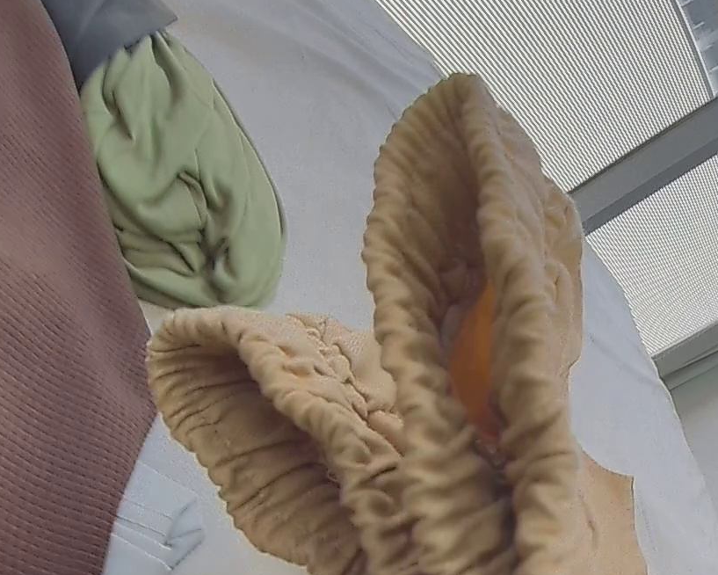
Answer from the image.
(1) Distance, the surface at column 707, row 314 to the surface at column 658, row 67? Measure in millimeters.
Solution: 1190 millimeters
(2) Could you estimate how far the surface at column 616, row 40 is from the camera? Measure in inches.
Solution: 42.1 inches
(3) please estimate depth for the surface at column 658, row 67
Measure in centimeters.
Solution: 111.0 centimeters
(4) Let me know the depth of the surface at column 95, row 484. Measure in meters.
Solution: 0.119 meters
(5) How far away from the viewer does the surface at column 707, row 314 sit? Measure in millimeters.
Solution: 1655 millimeters
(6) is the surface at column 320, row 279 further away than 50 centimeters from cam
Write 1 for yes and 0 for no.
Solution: 0
